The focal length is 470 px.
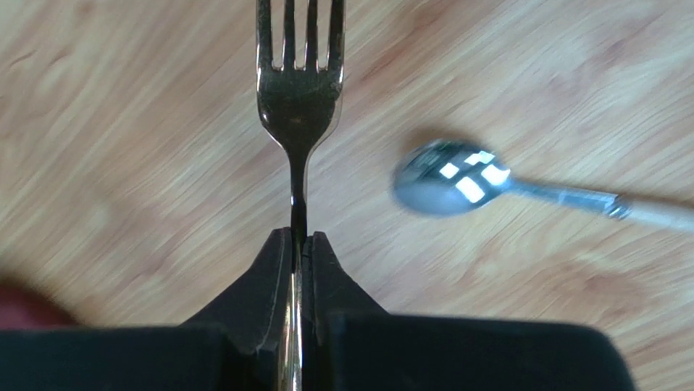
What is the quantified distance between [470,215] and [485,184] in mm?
24

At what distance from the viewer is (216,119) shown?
0.224 meters

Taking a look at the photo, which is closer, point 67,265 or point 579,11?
point 579,11

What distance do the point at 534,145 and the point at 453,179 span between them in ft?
0.124

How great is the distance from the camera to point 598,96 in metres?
0.193

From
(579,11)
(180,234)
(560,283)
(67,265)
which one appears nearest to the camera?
(579,11)

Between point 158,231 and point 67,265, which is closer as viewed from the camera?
point 158,231

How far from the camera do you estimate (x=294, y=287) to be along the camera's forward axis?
100 mm

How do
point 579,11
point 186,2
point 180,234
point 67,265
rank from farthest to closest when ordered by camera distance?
point 67,265, point 180,234, point 186,2, point 579,11

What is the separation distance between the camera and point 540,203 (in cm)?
21.5

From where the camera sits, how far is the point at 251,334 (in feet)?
0.226

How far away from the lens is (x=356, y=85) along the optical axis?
20.6 cm

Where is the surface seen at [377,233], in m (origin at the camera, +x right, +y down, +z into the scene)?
(0.014, 0.018, 0.234)

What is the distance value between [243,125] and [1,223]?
0.622 ft

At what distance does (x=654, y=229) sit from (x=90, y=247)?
0.963 feet

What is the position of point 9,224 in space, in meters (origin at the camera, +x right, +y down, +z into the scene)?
(-0.217, 0.019, 0.277)

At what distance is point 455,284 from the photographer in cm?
23.9

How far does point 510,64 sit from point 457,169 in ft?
0.151

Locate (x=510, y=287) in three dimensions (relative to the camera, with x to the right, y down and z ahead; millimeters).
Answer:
(77, 44, 234)

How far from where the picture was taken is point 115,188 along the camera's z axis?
251 mm

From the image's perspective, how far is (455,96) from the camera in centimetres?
20.1

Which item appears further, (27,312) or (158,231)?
(27,312)

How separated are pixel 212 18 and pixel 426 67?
9.7 cm
